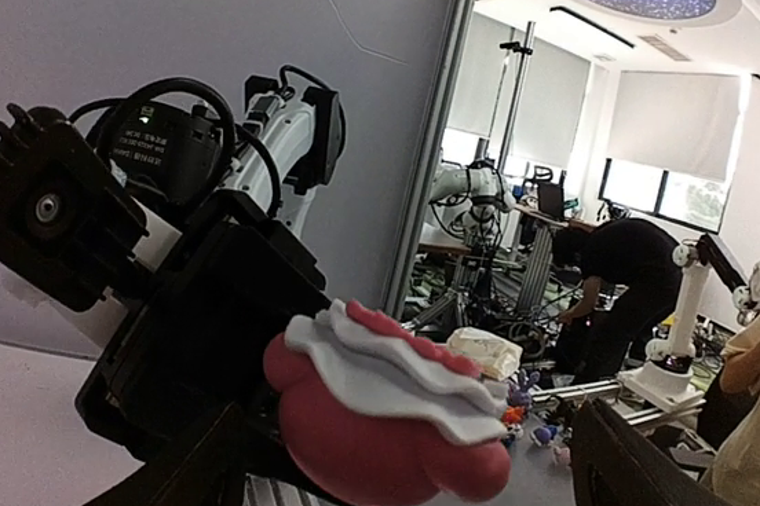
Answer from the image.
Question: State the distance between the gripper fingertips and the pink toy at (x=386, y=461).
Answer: 0.8 in.

